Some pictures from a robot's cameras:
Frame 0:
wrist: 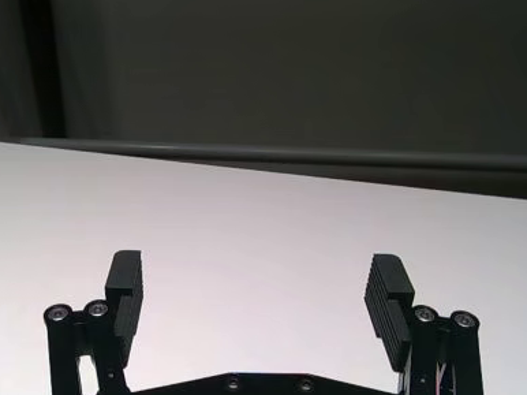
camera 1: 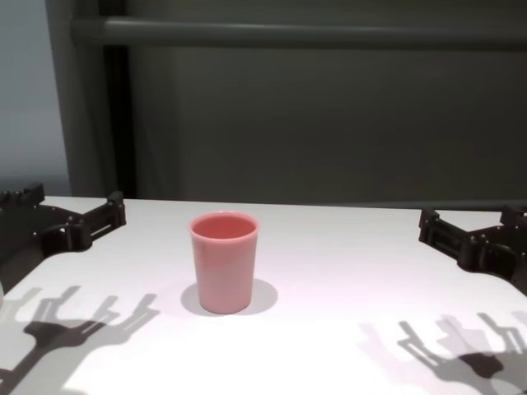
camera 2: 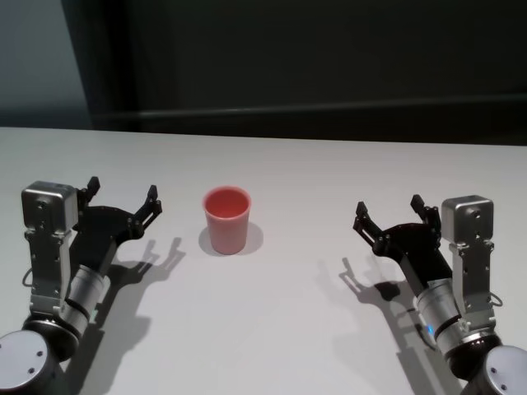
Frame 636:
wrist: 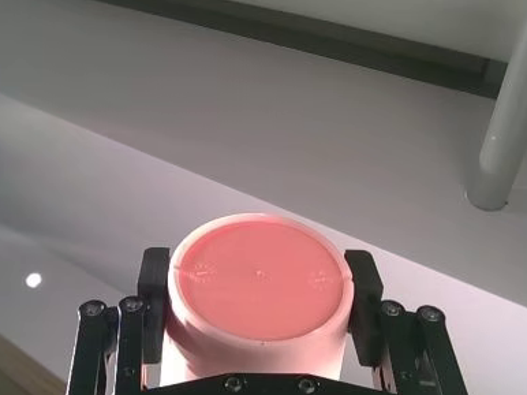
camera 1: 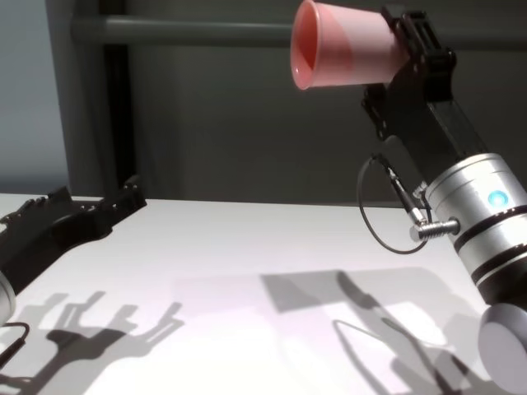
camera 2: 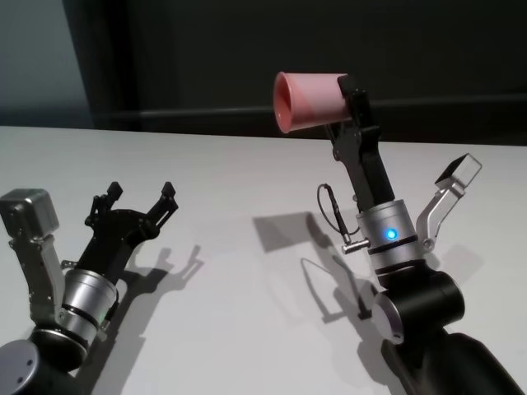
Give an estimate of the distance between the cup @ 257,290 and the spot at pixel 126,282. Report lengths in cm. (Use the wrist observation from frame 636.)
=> 108.3 cm
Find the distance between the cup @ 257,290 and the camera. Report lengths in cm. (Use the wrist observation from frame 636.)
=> 14.7 cm
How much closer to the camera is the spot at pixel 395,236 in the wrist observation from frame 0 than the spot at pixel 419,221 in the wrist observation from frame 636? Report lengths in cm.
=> 29.5 cm
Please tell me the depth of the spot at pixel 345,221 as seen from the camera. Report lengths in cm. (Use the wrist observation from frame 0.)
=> 39.9 cm
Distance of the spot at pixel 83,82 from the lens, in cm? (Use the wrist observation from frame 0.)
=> 92.2 cm
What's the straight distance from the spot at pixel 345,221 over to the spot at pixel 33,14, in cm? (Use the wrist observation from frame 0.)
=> 74.4 cm
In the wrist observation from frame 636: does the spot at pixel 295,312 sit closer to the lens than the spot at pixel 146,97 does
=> Yep
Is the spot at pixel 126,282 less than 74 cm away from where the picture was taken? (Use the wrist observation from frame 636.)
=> Nope
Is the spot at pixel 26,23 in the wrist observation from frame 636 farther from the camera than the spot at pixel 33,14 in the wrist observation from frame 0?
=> Yep
